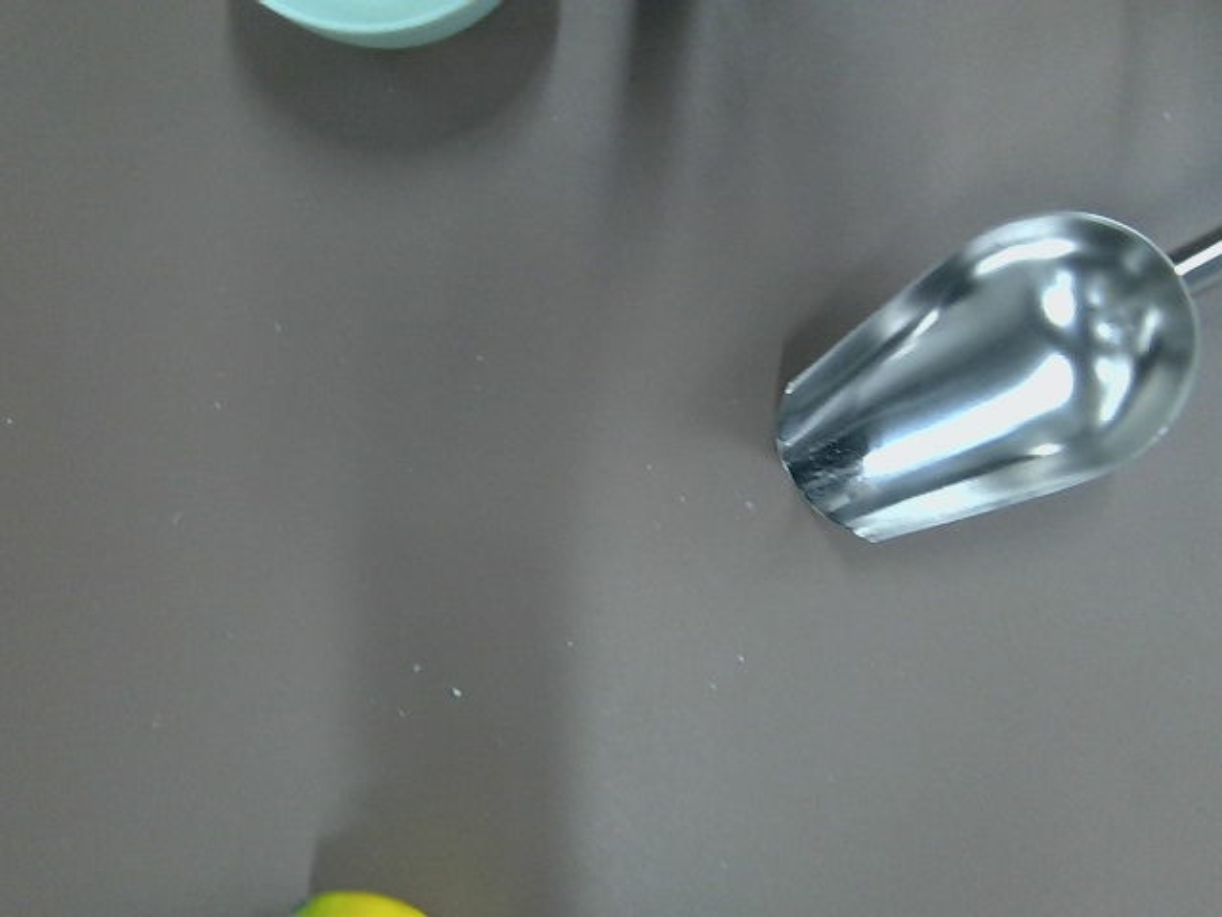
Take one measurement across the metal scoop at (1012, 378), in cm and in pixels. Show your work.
Actual size ≈ 9.6 cm
Opposite edges: (968, 245), (1050, 491)
Size in the image = √((1050 - 968)² + (491 - 245)²) = 259 px
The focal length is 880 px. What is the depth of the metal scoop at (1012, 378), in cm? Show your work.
Distance from the camera = focal length × actual size / size in the image = 880 × 9.6 / 259 = 32.6 cm
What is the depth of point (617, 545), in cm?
36.0
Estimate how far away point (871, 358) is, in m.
0.330
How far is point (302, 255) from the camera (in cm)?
36.2
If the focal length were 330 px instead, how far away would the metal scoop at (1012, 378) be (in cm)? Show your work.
Distance from the camera = focal length × actual size / size in the image = 330 × 9.6 / 259 = 12.2 cm
